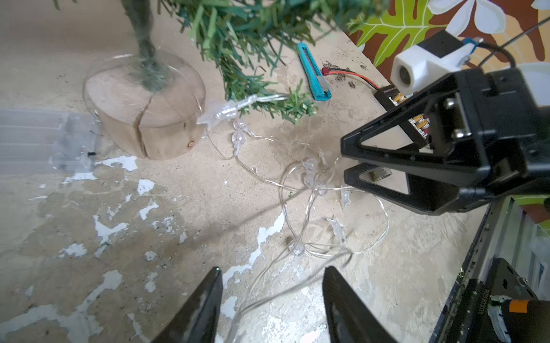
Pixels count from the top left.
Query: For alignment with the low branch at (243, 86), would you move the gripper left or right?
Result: left
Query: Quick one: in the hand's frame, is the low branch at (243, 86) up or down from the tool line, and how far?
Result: up: 7.7 centimeters
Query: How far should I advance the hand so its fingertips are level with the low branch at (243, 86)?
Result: 7.1 centimeters
